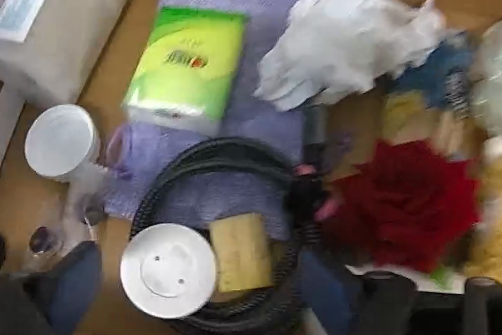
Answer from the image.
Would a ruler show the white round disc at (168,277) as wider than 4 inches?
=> No.
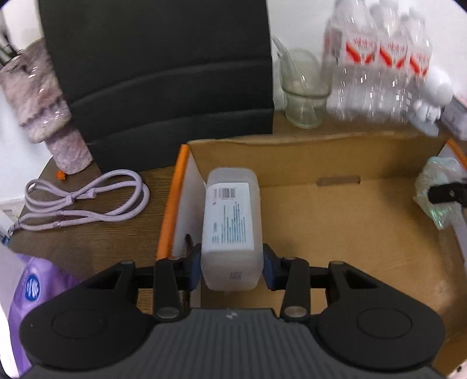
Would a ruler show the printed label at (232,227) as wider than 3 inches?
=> No.
